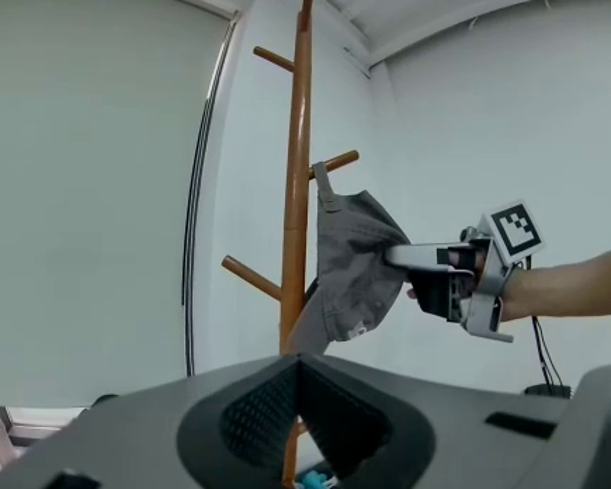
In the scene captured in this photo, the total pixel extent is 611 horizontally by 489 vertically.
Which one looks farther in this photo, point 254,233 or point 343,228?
point 254,233

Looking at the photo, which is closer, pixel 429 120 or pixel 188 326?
pixel 188 326

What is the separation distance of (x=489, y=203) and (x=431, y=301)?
2.893 ft

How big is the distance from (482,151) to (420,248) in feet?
3.269

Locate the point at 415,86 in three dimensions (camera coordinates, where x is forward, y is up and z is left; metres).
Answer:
(1.009, 0.922, -0.641)

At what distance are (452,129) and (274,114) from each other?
2.888ft

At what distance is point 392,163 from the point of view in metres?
1.097

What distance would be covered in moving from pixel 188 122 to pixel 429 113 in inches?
45.64

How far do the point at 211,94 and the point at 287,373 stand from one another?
93.8cm

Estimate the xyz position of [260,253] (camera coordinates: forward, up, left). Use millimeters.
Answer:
(664, -29, 143)

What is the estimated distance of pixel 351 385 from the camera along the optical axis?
2.81 inches

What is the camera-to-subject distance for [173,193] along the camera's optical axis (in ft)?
2.052

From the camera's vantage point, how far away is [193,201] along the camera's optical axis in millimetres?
654

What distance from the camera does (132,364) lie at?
511mm

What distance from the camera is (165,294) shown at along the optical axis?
0.603 metres

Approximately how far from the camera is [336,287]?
0.226m

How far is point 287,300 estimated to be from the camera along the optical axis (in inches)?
9.78

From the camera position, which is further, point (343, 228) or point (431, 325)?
point (431, 325)

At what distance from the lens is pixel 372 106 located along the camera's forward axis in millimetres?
1179

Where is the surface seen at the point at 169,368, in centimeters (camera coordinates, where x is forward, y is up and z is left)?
(58.8, -43.3, 47.4)

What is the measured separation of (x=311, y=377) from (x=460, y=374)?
1.146 meters

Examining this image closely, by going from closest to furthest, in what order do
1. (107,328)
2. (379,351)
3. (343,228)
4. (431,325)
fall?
(343,228)
(107,328)
(431,325)
(379,351)

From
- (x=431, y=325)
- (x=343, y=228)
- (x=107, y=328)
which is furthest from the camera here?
(x=431, y=325)
